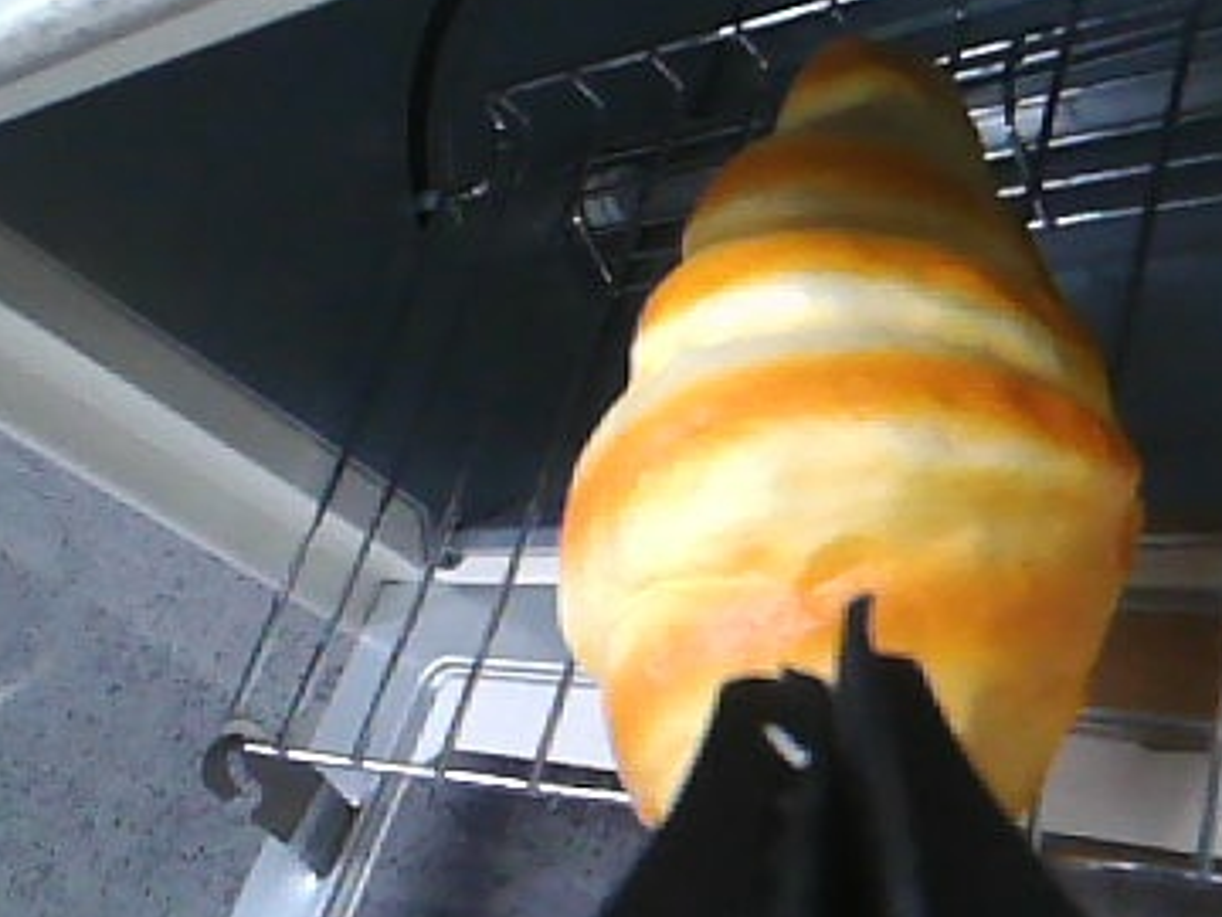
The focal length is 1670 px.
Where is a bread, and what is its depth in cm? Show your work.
Location: (853, 416)
Edge pixels: (627, 387), (1131, 560)
Size in the image = sqrt((1131 - 627)^2 + (560 - 387)^2) = 533 px
Real size: about 6.7 cm
Depth = focal length * real size / size in the image = 1670 * 6.7 / 533 = 21.0 cm
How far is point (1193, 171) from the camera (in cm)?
32.3
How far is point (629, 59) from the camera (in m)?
0.376
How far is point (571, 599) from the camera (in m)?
0.208
